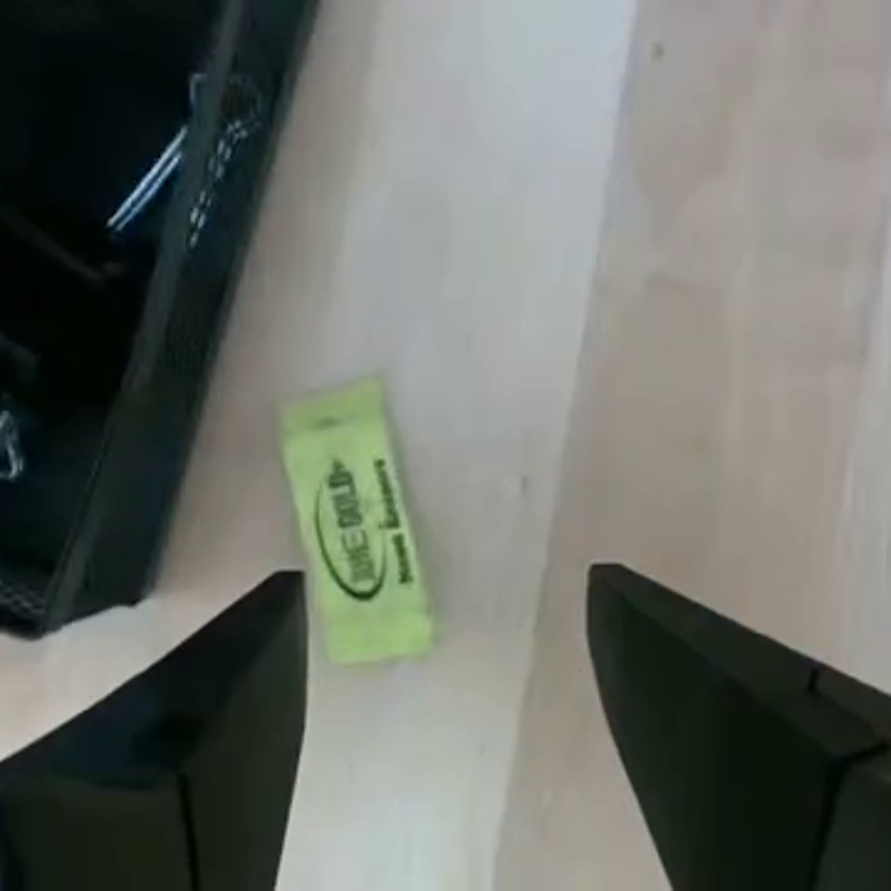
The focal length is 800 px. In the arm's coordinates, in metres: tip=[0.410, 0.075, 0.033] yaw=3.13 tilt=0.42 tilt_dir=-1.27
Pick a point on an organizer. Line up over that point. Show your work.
Organizer: at (40, 275)
Where the gripper would land: (449, 569)
Error right in the image ≈ -0.072 m
Error up in the image ≈ 0.053 m
Image right, in the arm's axes = (cos(yaw), sin(yaw)) = (cos(3.13), sin(3.13)) = (-1.000, 0.012)
Image up, in the arm's axes = (-sin(yaw), cos(yaw)) = (-0.012, -1.000)
Move = error right × image right + error up × image up = -0.072 × (-1.000, 0.012) + 0.053 × (-0.012, -1.000) = (0.071, -0.054) m
Target = tip + move = (0.410, 0.075) + (0.071, -0.054) = (0.481, 0.021) m
Length of the move = √(0.071² + (-0.054)²) = 0.089 m
Already lined up (within 0.02 m)? 0.089 ≥ 0.02, so no
